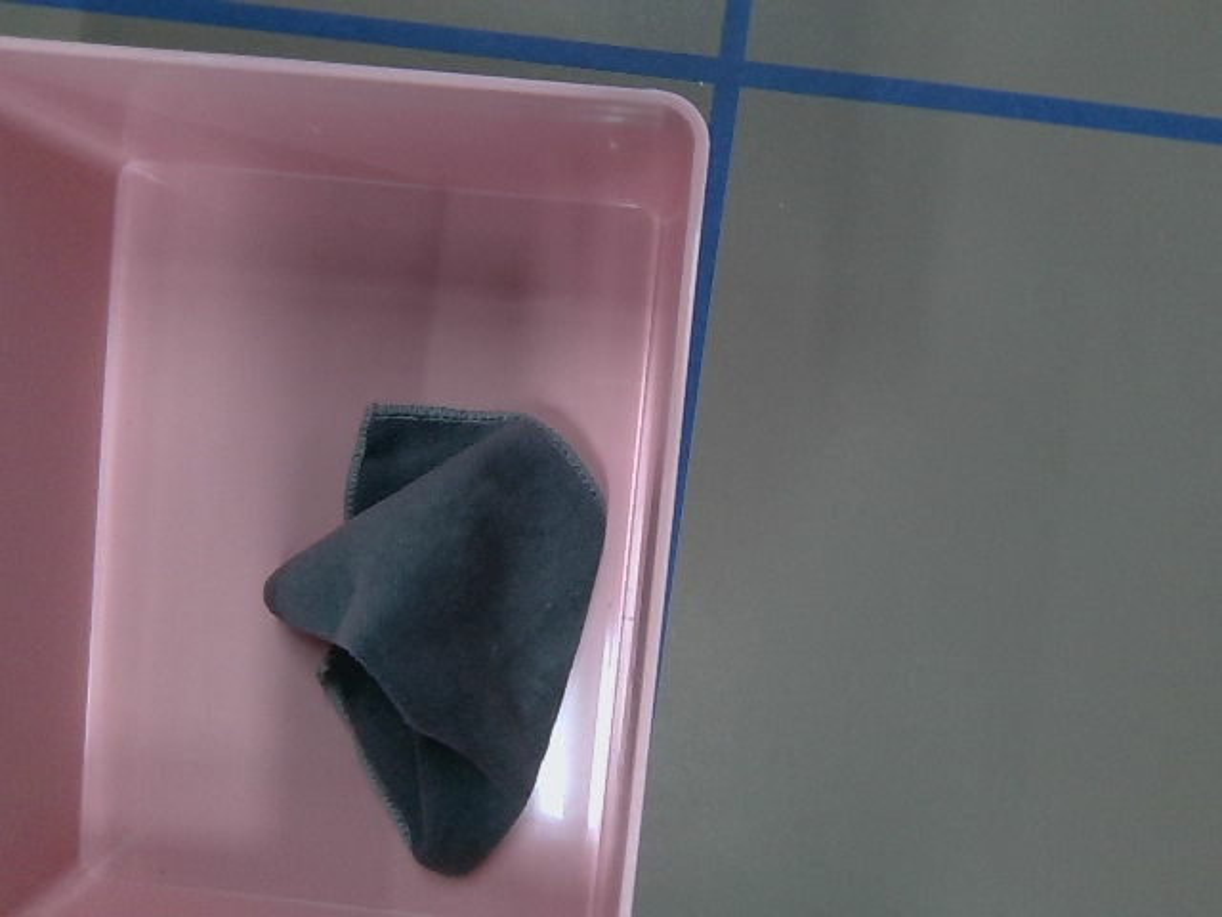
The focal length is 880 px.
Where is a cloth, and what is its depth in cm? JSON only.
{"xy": [449, 633], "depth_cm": 32.2}
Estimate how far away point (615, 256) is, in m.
0.357
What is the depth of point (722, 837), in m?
0.375
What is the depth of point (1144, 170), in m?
0.351
